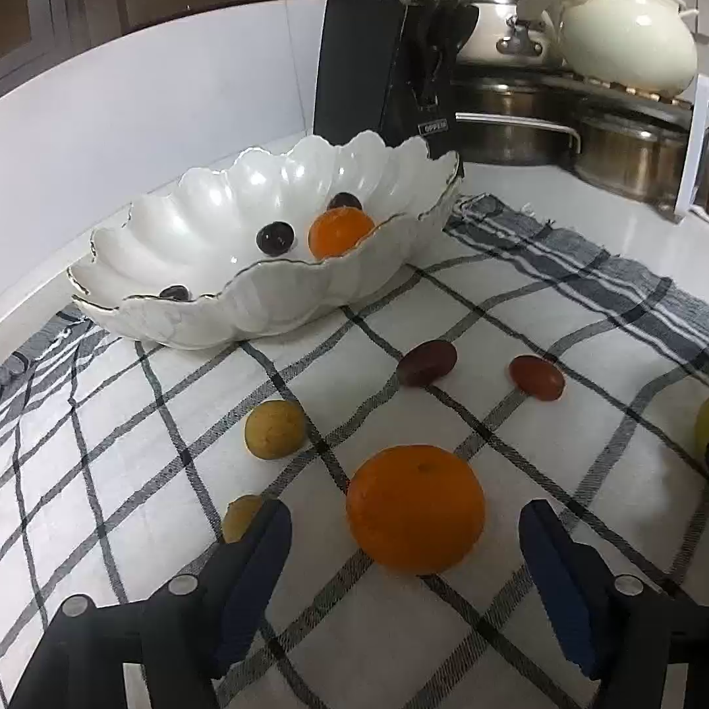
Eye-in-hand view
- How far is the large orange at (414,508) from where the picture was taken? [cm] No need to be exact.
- roughly 12 centimeters
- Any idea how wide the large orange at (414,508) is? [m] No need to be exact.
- roughly 0.05 meters
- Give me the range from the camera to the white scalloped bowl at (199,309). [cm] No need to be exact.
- roughly 16 centimeters
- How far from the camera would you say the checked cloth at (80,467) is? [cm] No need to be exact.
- roughly 18 centimeters
